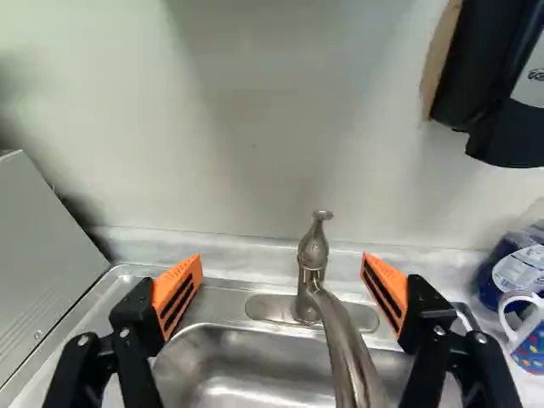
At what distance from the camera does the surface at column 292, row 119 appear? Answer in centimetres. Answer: The camera is 29.8 cm from the surface at column 292, row 119.
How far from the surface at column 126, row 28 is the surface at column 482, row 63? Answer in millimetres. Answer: Close to 417 mm.
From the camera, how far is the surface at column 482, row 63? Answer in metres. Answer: I'd say 0.187 m.
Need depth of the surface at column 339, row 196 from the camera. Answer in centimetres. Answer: Somewhere near 36.3 cm.
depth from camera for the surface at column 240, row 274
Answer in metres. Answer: Looks like 0.483 m.
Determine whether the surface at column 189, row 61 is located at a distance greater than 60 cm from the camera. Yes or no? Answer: no
